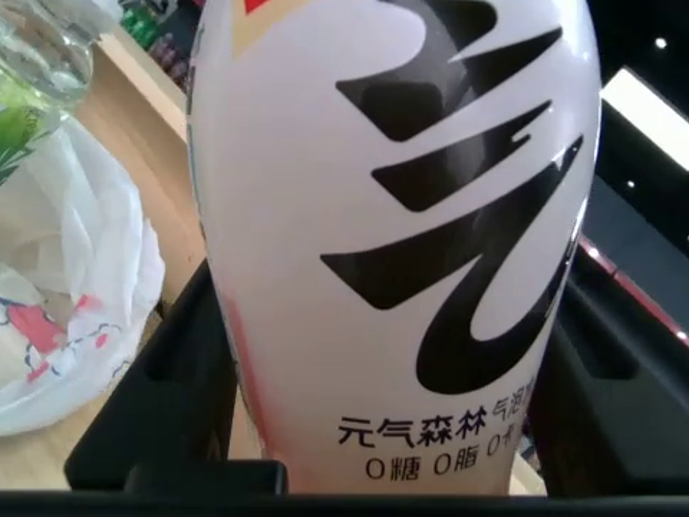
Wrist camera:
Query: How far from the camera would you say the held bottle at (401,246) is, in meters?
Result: 0.059 meters
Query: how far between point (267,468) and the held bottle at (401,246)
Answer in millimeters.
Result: 34 millimeters
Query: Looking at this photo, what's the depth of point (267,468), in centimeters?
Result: 6.2 centimeters
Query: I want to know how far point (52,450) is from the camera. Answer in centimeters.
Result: 28.9 centimeters
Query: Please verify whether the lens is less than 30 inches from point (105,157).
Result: yep
